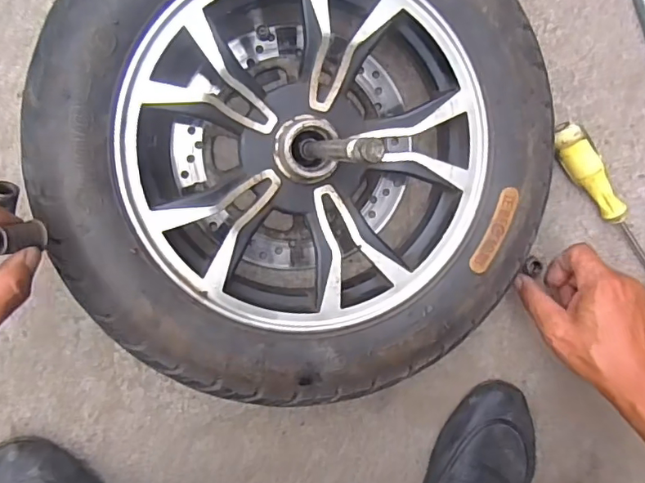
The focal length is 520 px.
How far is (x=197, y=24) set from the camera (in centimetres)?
34.5

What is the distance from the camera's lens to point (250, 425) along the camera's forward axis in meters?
0.499

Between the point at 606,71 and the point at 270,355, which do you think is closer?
the point at 270,355

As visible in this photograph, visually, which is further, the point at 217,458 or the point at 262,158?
the point at 217,458

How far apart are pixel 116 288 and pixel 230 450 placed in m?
0.226

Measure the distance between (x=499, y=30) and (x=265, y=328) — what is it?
0.279 m

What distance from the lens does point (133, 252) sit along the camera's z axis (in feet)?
1.168

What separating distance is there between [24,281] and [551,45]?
1.601ft

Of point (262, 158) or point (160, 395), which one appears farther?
point (160, 395)

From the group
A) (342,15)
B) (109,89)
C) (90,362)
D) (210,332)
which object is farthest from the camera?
(90,362)

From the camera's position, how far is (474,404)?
1.659ft

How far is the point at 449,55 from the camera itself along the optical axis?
378mm

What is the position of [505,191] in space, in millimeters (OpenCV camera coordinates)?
(140, -39, 399)

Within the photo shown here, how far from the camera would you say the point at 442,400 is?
0.531 metres

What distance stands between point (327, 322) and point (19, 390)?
289mm

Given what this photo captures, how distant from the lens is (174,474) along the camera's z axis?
0.496m

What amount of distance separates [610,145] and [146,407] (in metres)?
0.512

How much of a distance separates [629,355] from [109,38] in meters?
0.445

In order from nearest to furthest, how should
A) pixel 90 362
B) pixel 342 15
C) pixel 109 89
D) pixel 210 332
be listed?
pixel 109 89 → pixel 210 332 → pixel 342 15 → pixel 90 362

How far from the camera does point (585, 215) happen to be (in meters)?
0.525

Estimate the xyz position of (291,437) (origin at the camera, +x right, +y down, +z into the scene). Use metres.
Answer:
(-0.030, 0.185, 0.508)

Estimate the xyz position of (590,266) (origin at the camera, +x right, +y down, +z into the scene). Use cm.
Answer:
(22.4, 2.0, 44.2)

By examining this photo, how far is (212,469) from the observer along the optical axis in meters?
0.501
